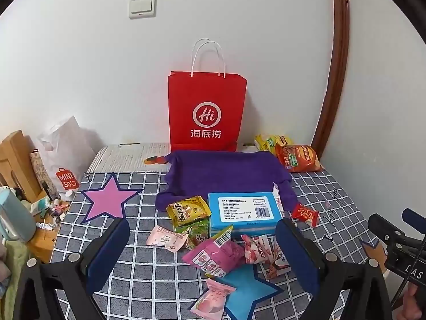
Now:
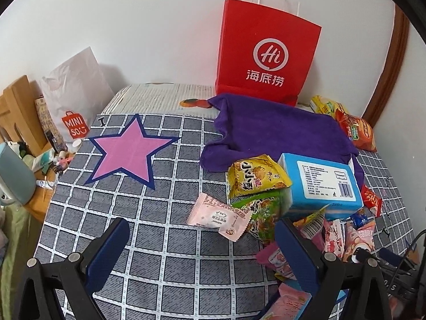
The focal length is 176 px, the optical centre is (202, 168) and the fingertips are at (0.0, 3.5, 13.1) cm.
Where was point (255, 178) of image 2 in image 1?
[185, 212]
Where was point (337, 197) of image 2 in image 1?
[252, 218]
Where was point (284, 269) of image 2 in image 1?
[207, 268]
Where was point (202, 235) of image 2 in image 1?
[156, 251]
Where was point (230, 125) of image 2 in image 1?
[179, 177]
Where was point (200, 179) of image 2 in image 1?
[155, 216]
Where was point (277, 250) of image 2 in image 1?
[198, 255]
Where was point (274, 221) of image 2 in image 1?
[198, 238]
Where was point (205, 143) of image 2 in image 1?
[158, 192]
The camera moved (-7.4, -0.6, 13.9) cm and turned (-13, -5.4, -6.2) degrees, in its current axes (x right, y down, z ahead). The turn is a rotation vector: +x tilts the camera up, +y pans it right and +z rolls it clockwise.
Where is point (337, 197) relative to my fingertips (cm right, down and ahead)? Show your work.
In image 1: (252, 218)
Lens distortion: too large to triangulate
Depth by eye ≈ 20.0 cm
Right of the camera ≈ 19.7 cm
Down from the camera ≈ 4.2 cm
Offset = (right, down, depth) - fingertips = (19.7, 4.2, 20.0) - (0.0, 3.5, 13.1) = (19.7, 0.7, 6.9) cm
Would the fingertips close on that exact spot? no
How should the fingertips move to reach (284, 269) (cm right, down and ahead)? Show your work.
In image 1: (207, 268)
Lens distortion: too large to triangulate
Depth by eye ≈ 15.9 cm
Right of the camera ≈ 9.3 cm
Down from the camera ≈ 11.4 cm
Offset = (right, down, depth) - fingertips = (9.3, 11.4, 15.9) - (0.0, 3.5, 13.1) = (9.3, 7.9, 2.8) cm
Would the fingertips close on that exact spot? no
